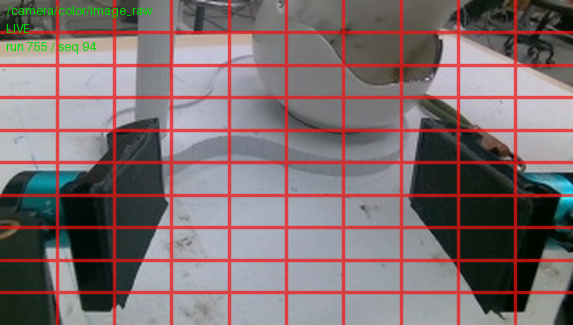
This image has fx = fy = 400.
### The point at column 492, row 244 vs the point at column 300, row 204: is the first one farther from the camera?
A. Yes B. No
B

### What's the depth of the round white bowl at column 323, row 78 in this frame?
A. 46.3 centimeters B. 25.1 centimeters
B

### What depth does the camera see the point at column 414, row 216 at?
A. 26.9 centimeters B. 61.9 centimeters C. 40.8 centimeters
A

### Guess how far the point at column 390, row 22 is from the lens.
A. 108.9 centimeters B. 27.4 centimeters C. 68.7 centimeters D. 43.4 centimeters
B

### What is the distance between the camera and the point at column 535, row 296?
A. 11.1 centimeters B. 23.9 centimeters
B

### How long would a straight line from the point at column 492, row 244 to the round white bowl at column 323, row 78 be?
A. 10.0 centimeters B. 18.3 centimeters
B

